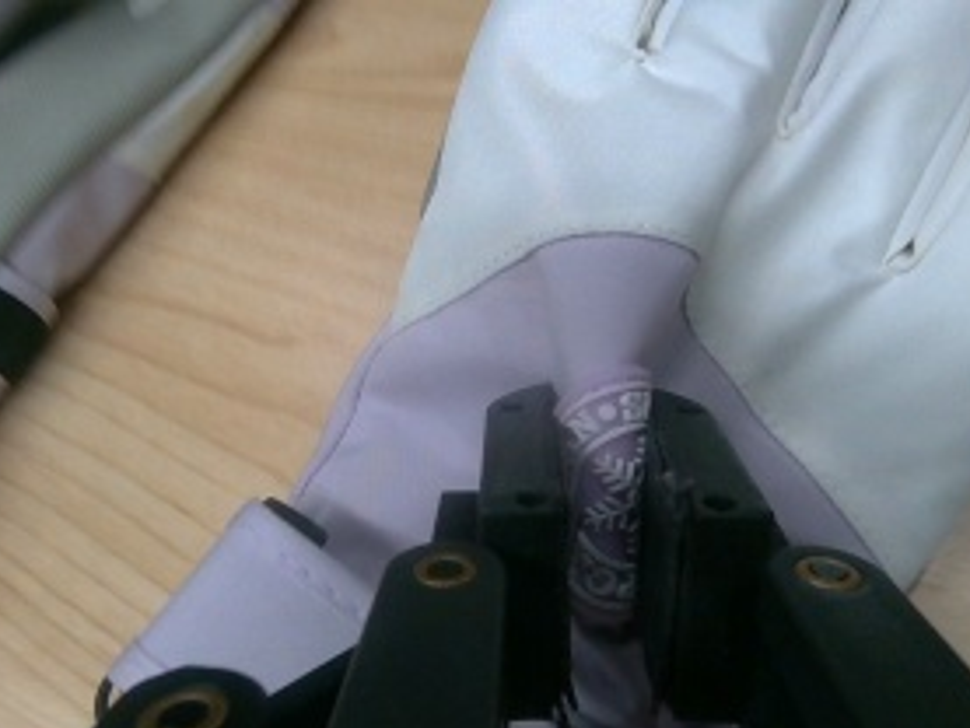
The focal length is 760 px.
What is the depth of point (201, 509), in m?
0.158
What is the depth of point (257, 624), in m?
0.102
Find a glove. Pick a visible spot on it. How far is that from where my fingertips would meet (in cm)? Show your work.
Where the fingertips would meet: pixel (577, 463), depth: about 11.2 cm
Glove: pixel (779, 197), depth: about 10.9 cm
Ahead = object depth - fingertip depth = 10.9 - 11.2 = -0.3 cm
Right of the fingertips: about 2.9 cm
Down from the fingertips: about -3.8 cm
Straight-line distance = sqrt(ahead^2 + right^2 + down^2) = sqrt((-0.3)^2 + 2.9^2 + (-3.8)^2) = 4.8 cm
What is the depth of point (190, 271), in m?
0.187
